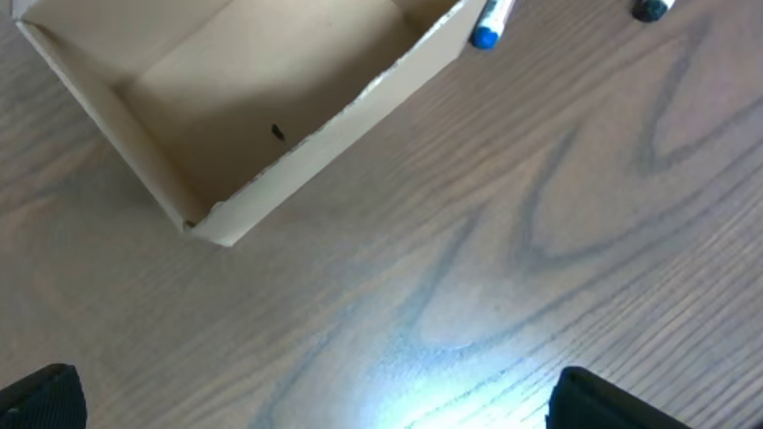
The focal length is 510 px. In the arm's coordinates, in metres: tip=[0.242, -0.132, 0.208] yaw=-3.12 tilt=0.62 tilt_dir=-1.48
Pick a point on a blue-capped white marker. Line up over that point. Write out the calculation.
Blue-capped white marker: pixel (500, 5)
Going straight down, the gripper lands at: (326, 328)
Offset right in the picture ≈ 0.109 m
Offset up in the picture ≈ 0.200 m
Picture right, in the arm's axes = (cos(yaw), sin(yaw)) = (cos(-3.12), sin(-3.12)) = (-1.000, -0.022)
Picture up, in the arm's axes = (-sin(yaw), cos(yaw)) = (0.022, -1.000)
Move = offset right × picture right + offset up × picture up = 0.109 × (-1.000, -0.022) + 0.200 × (0.022, -1.000) = (-0.105, -0.202) m
New position = tip + move = (0.242, -0.132) + (-0.105, -0.202) = (0.137, -0.334) m
Length of the move = √((-0.105)² + (-0.202)²) = 0.228 m
Lined up already (within 0.02 m)? 0.228 ≥ 0.02, so no
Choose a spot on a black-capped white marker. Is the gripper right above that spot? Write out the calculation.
Black-capped white marker: pixel (652, 10)
Going straight down, the gripper lands at: (326, 328)
Offset right in the picture ≈ 0.206 m
Offset up in the picture ≈ 0.199 m
Picture right, in the arm's axes = (cos(yaw), sin(yaw)) = (cos(-3.12), sin(-3.12)) = (-1.000, -0.022)
Picture up, in the arm's axes = (-sin(yaw), cos(yaw)) = (0.022, -1.000)
Move = offset right × picture right + offset up × picture up = 0.206 × (-1.000, -0.022) + 0.199 × (0.022, -1.000) = (-0.202, -0.204) m
New position = tip + move = (0.242, -0.132) + (-0.202, -0.204) = (0.040, -0.336) m
Length of the move = √((-0.202)² + (-0.204)²) = 0.287 m
Lined up (within 0.02 m)? 0.287 ≥ 0.02, so no
